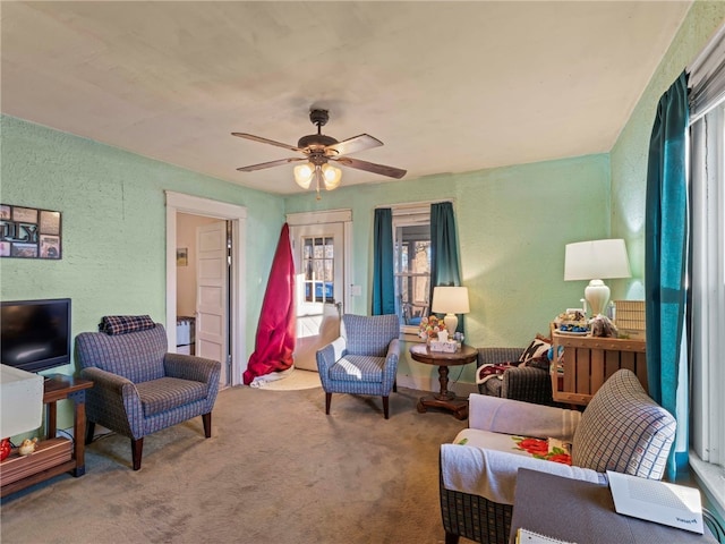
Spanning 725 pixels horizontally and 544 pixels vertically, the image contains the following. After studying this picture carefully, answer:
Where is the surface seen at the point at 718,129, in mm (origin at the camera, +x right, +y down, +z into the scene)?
(1333, -532, 1341)

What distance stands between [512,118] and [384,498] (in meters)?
2.56

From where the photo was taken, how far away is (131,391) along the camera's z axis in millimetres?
2334

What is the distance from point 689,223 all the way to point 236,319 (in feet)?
13.3

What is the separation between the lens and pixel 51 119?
2.46 m

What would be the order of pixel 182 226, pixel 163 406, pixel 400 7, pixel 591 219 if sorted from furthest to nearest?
pixel 182 226 > pixel 591 219 > pixel 163 406 > pixel 400 7

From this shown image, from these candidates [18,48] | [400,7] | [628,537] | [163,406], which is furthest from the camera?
[163,406]

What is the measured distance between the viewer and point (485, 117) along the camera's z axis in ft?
8.01

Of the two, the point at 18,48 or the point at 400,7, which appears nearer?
the point at 400,7

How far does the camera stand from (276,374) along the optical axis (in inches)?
174

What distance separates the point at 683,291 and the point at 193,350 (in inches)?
229

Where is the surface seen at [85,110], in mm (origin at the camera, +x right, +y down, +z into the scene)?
(-1797, -1048, 2326)

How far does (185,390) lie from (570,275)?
9.52ft

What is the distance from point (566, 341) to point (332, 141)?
5.56ft

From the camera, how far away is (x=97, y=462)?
2471 millimetres

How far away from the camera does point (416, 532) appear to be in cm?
182

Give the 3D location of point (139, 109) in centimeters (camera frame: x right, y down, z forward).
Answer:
(-143, -105, 231)

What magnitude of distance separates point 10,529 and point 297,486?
1.44 meters

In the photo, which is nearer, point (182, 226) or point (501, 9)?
point (501, 9)

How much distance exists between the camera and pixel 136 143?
2904 millimetres

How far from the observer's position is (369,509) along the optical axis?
1994mm

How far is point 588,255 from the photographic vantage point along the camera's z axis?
236 cm

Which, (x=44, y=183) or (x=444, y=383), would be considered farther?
(x=444, y=383)
